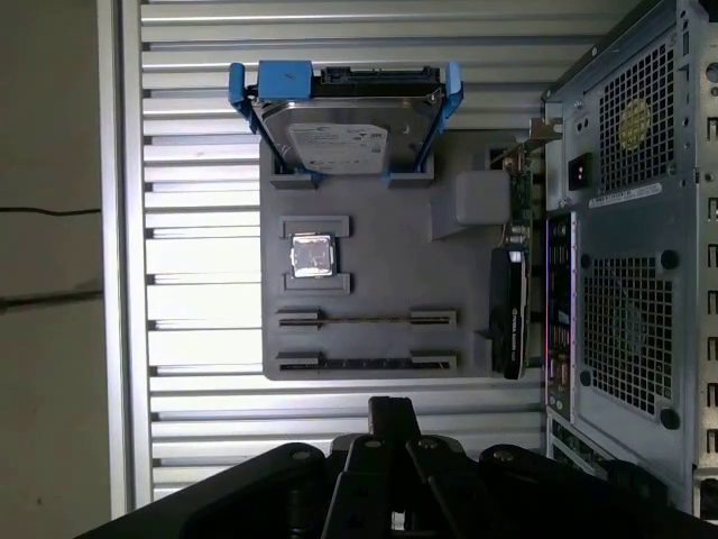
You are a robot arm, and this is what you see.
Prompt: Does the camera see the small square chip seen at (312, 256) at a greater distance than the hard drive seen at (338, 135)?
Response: yes

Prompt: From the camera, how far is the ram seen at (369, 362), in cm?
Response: 37.1 cm

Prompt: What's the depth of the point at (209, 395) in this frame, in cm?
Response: 38.0 cm

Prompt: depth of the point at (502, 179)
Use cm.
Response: 23.4 cm

